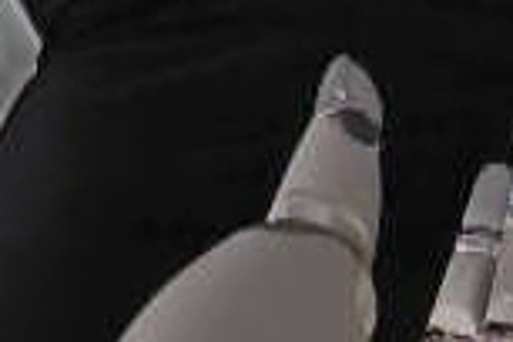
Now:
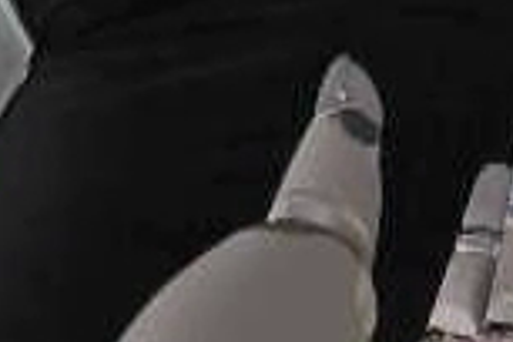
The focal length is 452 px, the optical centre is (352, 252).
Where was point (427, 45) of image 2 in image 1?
[437, 37]
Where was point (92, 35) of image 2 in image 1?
[99, 30]
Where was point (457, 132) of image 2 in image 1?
[468, 125]
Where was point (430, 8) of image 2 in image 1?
[440, 0]
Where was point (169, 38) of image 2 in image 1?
[176, 33]
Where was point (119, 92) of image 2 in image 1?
[126, 87]
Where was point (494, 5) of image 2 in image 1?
out of view
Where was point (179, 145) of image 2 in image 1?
[187, 141]
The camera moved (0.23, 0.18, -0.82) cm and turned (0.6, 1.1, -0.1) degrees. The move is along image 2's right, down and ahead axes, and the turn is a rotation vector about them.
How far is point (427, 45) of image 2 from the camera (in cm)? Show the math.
Match in image 1: (437, 37)
Lens distortion: too large to triangulate
Depth by eye ~ 91.9 cm
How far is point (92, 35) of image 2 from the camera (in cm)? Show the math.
Match in image 1: (99, 30)
Lens distortion: too large to triangulate
Depth by eye ~ 137.3 cm
